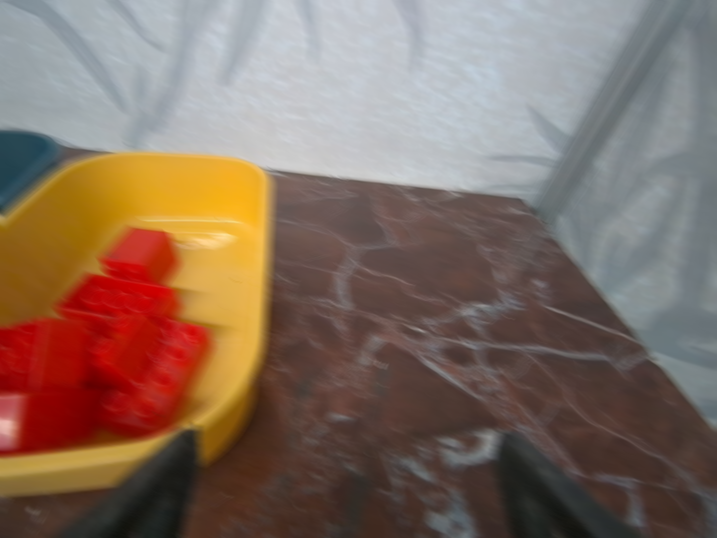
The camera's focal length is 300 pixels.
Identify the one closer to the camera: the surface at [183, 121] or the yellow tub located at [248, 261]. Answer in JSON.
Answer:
{"value": "yellow tub located at [248, 261]"}
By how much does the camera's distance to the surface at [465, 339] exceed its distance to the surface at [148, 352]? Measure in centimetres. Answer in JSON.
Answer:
{"value_cm": 8.5}
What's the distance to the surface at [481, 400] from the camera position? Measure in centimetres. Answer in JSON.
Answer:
{"value_cm": 22.0}
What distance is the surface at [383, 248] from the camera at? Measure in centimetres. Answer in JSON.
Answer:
{"value_cm": 32.8}
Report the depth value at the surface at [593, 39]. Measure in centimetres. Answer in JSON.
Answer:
{"value_cm": 37.2}
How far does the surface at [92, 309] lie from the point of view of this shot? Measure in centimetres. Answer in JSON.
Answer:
{"value_cm": 19.4}
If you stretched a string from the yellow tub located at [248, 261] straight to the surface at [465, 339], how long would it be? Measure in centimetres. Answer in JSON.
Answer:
{"value_cm": 20.1}
